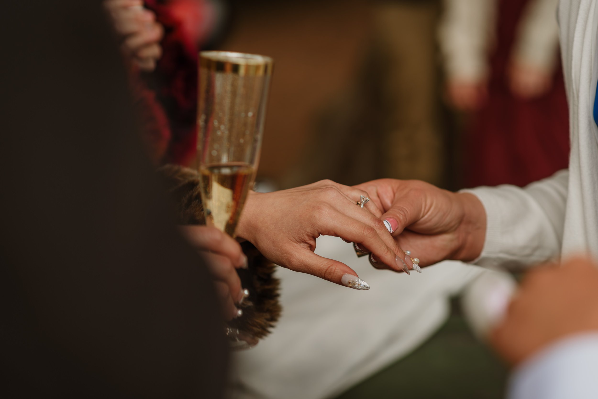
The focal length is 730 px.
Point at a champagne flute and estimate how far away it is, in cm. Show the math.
Position in the image: (229, 130)
Endpoints: (222, 230), (237, 53)
Span in pixels = sqrt((237 - 222)^2 + (230 - 53)^2) = 178 px
Physical span: about 14.0 cm
Depth = focal length * physical span / span in pixels = 730 * 14.0 / 178 = 57.4 cm
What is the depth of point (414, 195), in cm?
65.9
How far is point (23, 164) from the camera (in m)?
0.392
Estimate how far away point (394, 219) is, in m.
0.602
